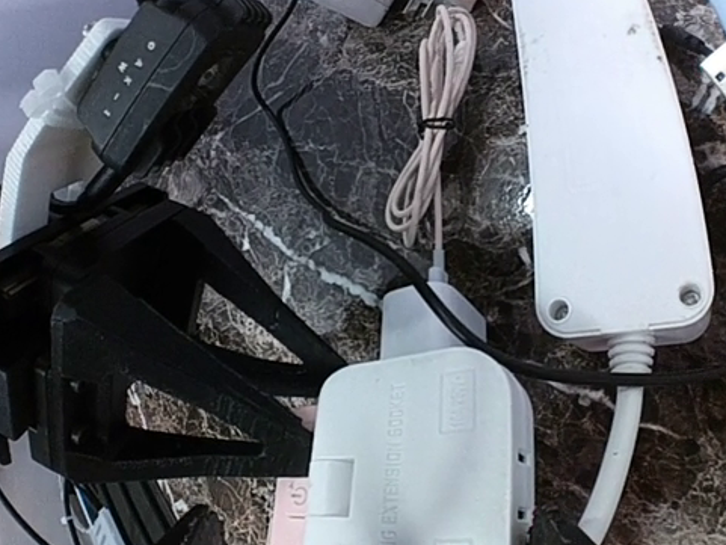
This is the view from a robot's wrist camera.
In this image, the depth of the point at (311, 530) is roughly 114 mm.
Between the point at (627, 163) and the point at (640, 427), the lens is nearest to the point at (627, 163).
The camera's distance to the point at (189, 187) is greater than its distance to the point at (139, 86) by 235 mm.
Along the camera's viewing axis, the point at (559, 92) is 151 mm out.
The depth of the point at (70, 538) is 391 mm.
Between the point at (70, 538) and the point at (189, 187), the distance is 350 mm.
